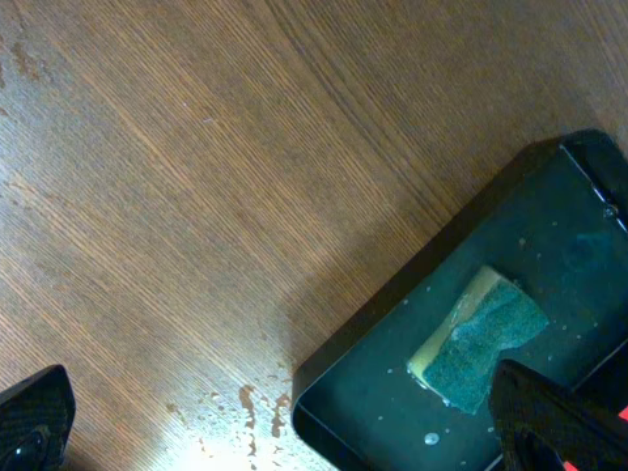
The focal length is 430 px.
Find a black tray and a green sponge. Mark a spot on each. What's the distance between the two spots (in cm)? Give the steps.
Black tray: at (578, 211), depth: about 30.5 cm
Green sponge: at (480, 339), depth: about 29.2 cm
Difference across the image: about 11.9 cm
Depth difference = 30.5 - 29.2 = 1.3 cm
Total distance = sqrt(difference across the image^2 + depth difference^2) = sqrt(11.9^2 + 1.3^2) = 12.0 cm
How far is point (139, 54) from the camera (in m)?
0.252
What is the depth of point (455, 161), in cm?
29.0
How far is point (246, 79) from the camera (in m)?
0.262
